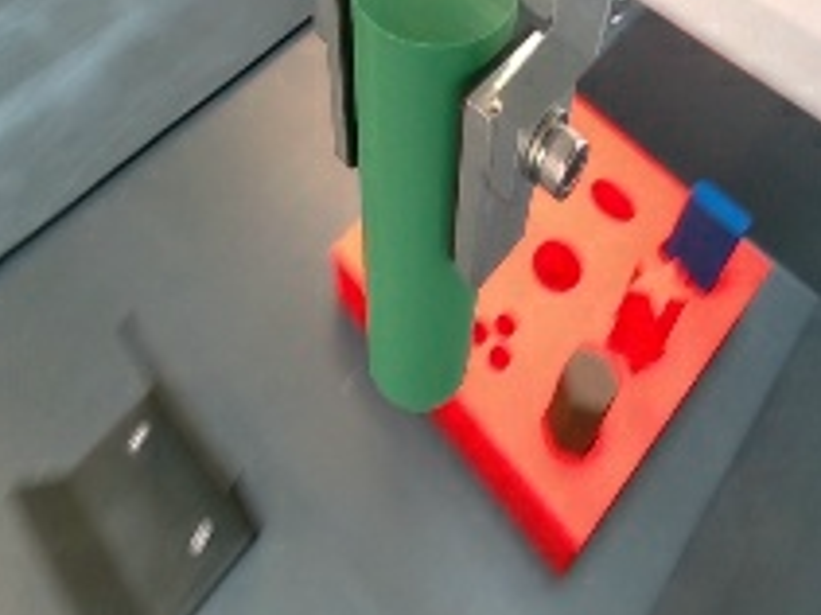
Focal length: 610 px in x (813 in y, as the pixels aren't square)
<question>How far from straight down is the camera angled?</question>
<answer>33 deg.</answer>
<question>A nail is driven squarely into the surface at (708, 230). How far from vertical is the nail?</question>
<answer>88 deg.</answer>
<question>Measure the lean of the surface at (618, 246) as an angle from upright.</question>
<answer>89 deg.</answer>
